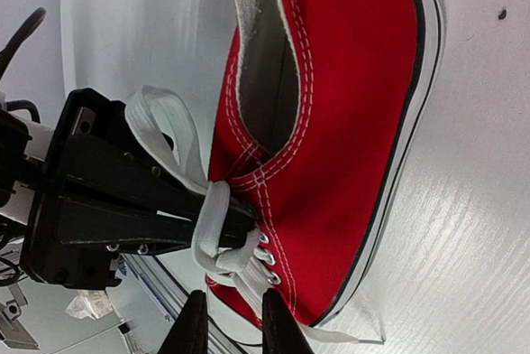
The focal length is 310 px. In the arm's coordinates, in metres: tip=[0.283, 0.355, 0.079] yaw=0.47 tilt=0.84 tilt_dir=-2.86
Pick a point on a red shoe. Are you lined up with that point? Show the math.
Red shoe: pixel (337, 50)
Spot straight below the gripper: (310, 250)
Error right in the picture ~ 0.008 m
Error up in the picture ~ 0.077 m
Picture right, in the arm's axes = (cos(yaw), sin(yaw)) = (cos(0.47), sin(0.47)) = (0.892, 0.453)
Picture up, in the arm's axes = (-sin(yaw), cos(yaw)) = (-0.453, 0.892)
Move = error right * picture right + error up * picture up = 0.008 * (0.892, 0.453) + 0.077 * (-0.453, 0.892) = (-0.028, 0.072) m
Target = tip + move = (0.283, 0.355) + (-0.028, 0.072) = (0.255, 0.427) m
Length of the move = sqrt((-0.028)**2 + 0.072**2) = 0.077 m
Lined up (within 0.02 m)? 0.077 >= 0.02, so no
